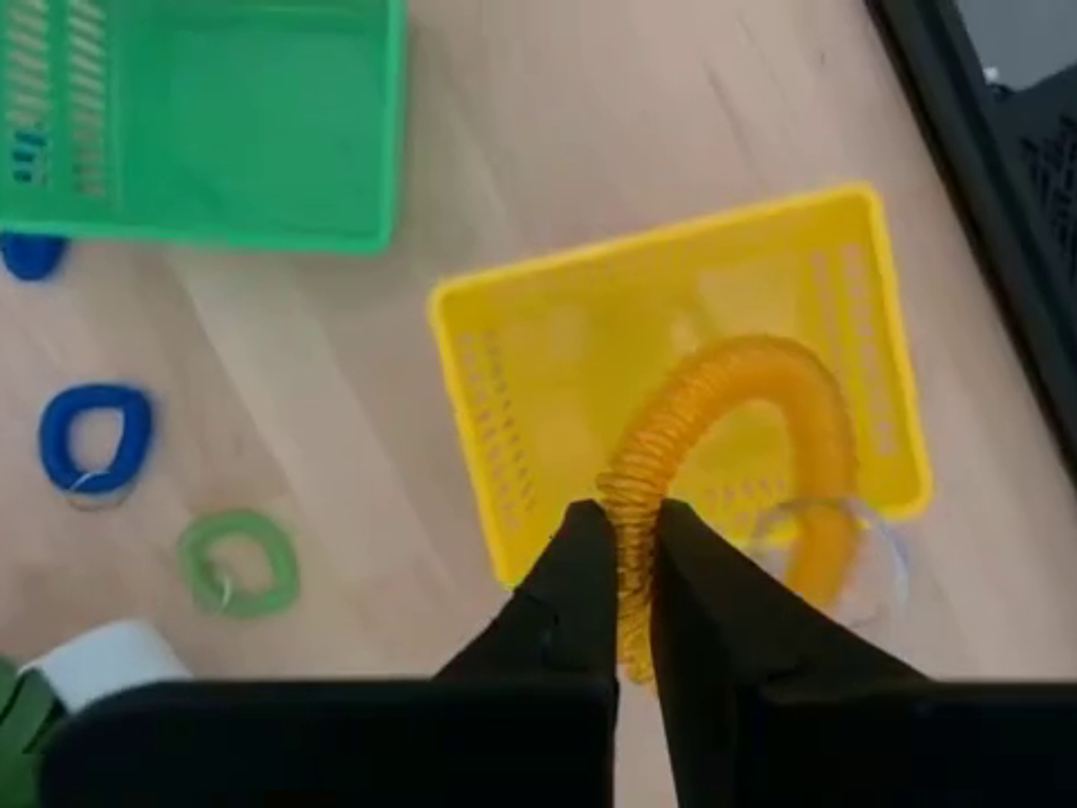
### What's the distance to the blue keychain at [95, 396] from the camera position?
12.5 in

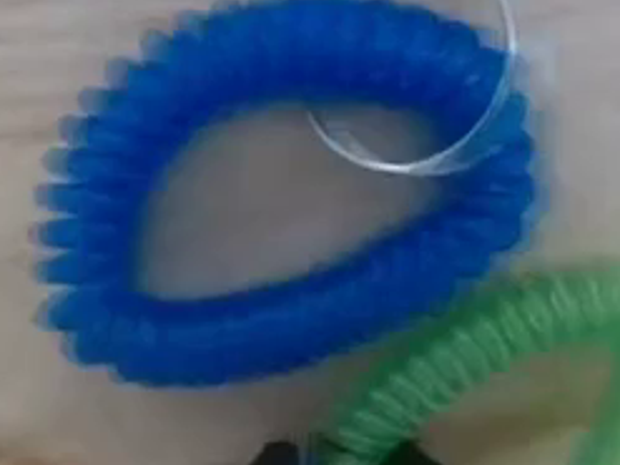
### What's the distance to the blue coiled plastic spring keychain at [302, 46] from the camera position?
3.2 in

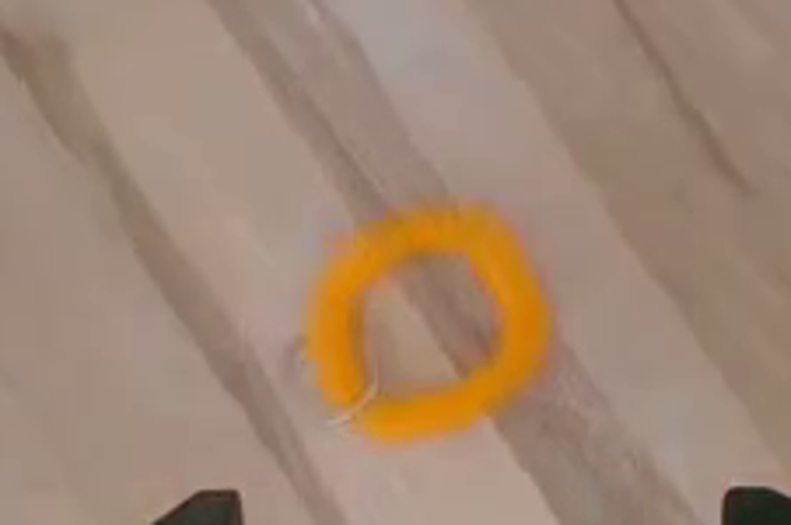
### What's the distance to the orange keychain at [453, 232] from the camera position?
9.8 in

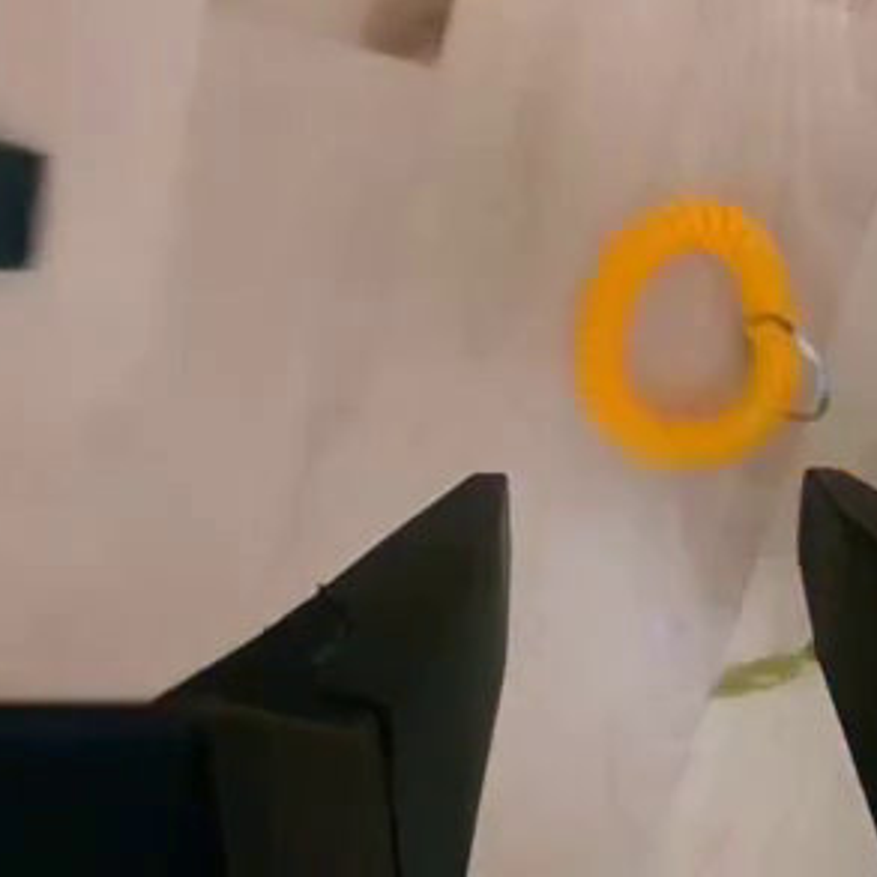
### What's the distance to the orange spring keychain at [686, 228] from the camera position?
8.0 in

